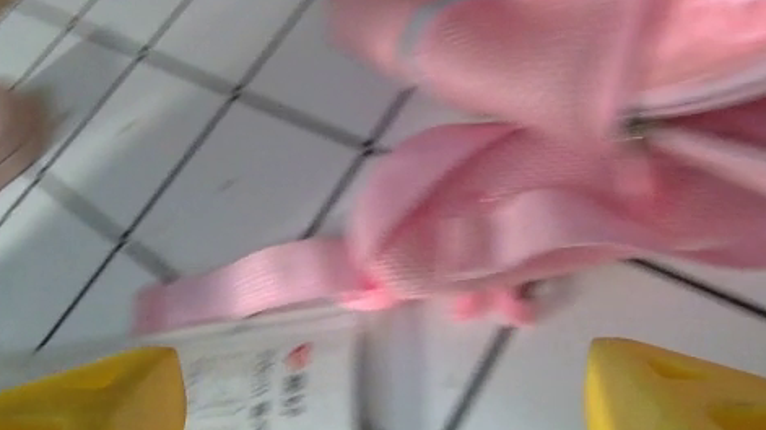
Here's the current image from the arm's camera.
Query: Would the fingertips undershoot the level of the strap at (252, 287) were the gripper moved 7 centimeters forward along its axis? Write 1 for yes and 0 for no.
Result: 1
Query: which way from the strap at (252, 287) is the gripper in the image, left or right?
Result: right
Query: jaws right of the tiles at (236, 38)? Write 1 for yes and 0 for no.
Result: 1
